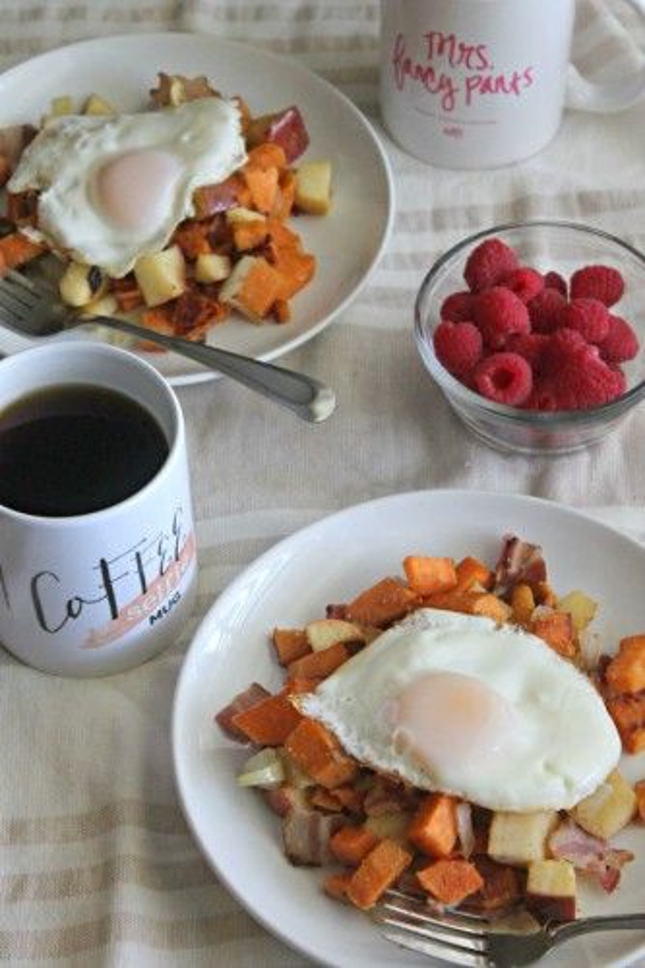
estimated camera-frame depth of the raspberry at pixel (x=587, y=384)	996 millimetres
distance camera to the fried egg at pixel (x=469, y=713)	858 millimetres
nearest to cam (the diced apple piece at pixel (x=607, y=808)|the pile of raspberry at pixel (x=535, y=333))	The diced apple piece
